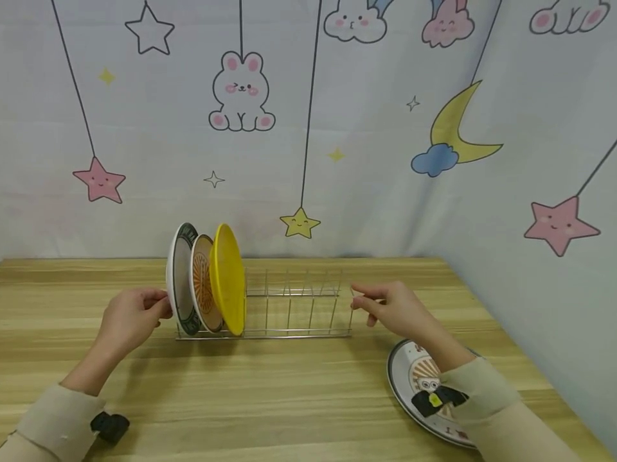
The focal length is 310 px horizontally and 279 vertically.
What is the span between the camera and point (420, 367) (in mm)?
522

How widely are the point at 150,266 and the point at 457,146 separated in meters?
0.687

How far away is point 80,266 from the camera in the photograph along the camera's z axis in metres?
0.618

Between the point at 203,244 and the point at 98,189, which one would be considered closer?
the point at 203,244

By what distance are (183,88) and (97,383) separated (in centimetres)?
48.8

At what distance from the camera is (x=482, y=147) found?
660 millimetres

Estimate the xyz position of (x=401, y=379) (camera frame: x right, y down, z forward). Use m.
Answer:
(0.136, 0.248, 0.489)

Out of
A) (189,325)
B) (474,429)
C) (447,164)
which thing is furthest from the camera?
(447,164)

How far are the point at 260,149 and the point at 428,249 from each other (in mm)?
480

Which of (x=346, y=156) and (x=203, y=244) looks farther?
(x=346, y=156)

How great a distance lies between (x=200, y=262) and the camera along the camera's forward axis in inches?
19.92

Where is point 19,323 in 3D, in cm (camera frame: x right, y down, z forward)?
(-50.4, 18.0, 49.9)

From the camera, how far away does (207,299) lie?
1.661ft

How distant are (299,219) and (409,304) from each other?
0.322 meters

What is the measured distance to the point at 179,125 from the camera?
539 mm

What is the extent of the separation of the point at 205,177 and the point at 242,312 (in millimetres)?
295

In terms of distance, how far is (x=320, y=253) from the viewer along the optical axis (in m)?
0.755

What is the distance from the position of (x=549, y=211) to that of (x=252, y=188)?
0.511 metres

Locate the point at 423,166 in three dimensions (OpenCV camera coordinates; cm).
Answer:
(22.5, -14.3, 65.6)

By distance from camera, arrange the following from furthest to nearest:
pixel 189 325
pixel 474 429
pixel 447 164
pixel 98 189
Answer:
pixel 447 164 → pixel 98 189 → pixel 189 325 → pixel 474 429

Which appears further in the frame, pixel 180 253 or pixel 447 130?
pixel 447 130

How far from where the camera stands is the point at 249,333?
1.733 feet

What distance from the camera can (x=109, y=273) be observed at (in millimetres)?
610
